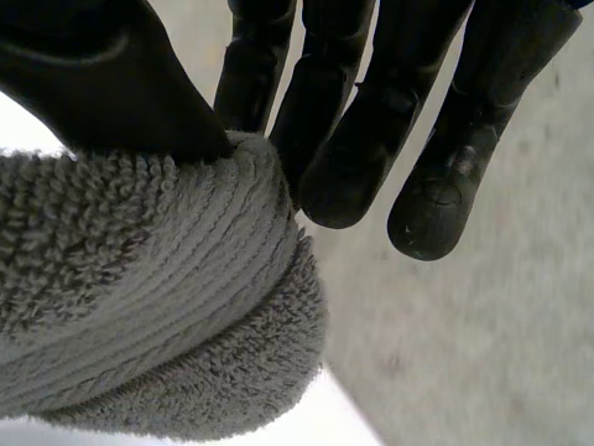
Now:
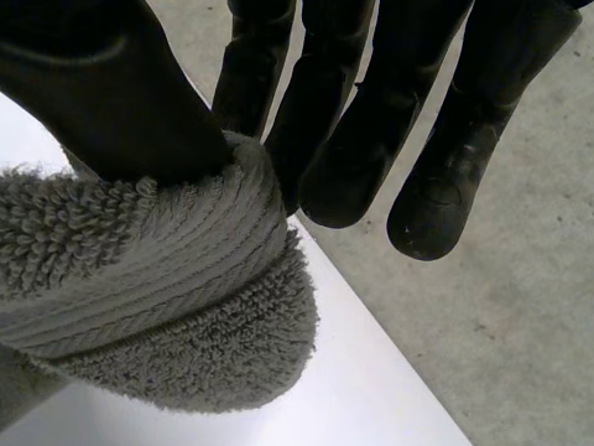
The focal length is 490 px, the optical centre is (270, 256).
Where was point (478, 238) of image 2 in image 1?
[528, 391]
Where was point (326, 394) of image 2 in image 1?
out of view
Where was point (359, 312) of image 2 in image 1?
out of view
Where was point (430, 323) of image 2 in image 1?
out of view
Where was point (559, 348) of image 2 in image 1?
out of view
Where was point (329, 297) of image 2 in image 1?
out of view
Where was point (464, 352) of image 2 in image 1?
out of view
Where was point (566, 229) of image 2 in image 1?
out of view
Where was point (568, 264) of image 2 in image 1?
out of view
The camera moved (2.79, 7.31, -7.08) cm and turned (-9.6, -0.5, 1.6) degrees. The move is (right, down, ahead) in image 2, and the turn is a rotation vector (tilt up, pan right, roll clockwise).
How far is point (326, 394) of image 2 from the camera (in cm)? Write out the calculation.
Match in image 1: out of view, so can't triangulate
Depth ≈ 48.4 cm
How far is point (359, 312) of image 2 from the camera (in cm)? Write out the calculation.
Match in image 1: out of view, so can't triangulate
Depth ≈ 67.1 cm
